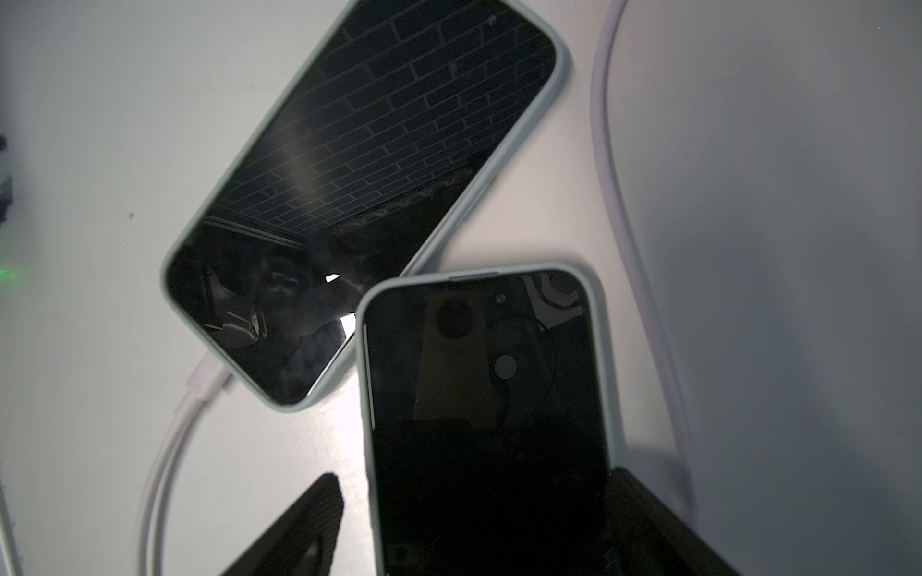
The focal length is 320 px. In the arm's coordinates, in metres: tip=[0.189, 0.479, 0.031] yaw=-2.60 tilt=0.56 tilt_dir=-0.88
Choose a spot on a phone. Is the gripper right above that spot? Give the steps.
Phone: pixel (382, 145)
Going straight down, the gripper lands at: (468, 473)
Offset right in the image ≈ -0.029 m
Offset up in the image ≈ 0.101 m
Image right, in the arm's axes = (cos(yaw), sin(yaw)) = (cos(-2.60), sin(-2.60)) = (-0.857, -0.516)
Image up, in the arm's axes = (-sin(yaw), cos(yaw)) = (0.516, -0.857)
Move = offset right × image right + offset up × image up = -0.029 × (-0.857, -0.516) + 0.101 × (0.516, -0.857) = (0.077, -0.072) m
New position = tip + move = (0.189, 0.479) + (0.077, -0.072) = (0.266, 0.407) m
Length of the move = √(0.077² + (-0.072)²) = 0.105 m
Lined up (within 0.02 m)? 0.105 ≥ 0.02, so no
